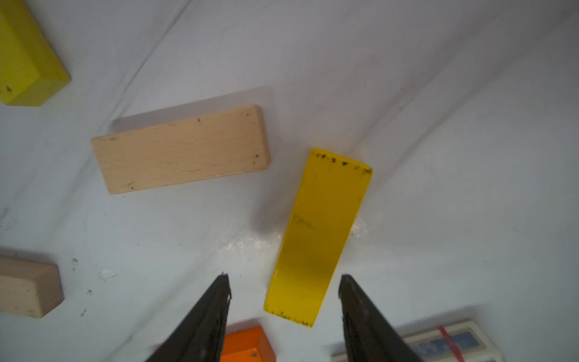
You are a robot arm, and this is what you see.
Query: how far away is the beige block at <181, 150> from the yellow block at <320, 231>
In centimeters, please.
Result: 7.8 cm
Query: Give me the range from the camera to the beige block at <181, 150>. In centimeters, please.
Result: 10.1 cm
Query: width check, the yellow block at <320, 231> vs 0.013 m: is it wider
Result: Yep
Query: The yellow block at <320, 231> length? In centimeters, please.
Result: 8.8 cm
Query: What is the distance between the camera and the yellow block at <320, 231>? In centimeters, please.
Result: 10.0 cm
